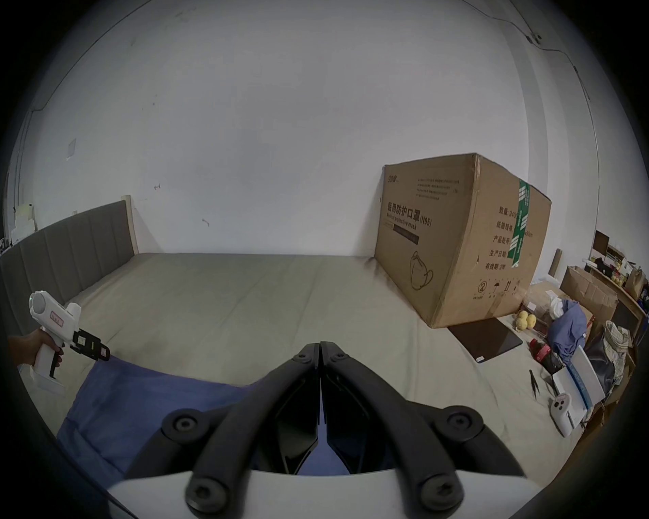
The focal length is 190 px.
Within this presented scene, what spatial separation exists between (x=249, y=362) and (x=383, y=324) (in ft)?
1.209

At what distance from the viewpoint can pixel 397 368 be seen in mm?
369

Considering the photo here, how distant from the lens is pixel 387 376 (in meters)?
0.349

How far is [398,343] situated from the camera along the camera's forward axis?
446mm

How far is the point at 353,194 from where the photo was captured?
91.7 cm

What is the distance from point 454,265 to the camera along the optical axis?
0.433 meters

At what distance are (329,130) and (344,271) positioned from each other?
668 mm

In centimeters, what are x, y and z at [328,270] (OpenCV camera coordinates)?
(1.6, 4.7, 84.0)

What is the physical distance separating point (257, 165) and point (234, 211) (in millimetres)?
258

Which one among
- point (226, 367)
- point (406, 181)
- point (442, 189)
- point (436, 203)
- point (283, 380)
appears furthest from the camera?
point (406, 181)

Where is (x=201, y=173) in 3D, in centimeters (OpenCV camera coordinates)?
(-63.4, -44.5, 80.9)

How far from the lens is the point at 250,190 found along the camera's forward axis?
0.871 m

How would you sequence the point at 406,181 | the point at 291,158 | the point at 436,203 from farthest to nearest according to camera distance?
the point at 291,158
the point at 406,181
the point at 436,203

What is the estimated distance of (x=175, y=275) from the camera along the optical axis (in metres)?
0.670

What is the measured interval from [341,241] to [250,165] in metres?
0.600

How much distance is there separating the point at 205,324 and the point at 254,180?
2.287 ft

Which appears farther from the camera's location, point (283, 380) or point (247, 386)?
point (247, 386)

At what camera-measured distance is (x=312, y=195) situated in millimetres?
907

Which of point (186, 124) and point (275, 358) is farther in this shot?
point (186, 124)

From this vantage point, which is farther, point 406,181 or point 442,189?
point 406,181

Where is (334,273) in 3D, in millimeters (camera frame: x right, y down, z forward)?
(42, 59, 813)

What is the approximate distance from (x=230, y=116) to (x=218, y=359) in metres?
1.028

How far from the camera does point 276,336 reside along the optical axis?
17.58 inches
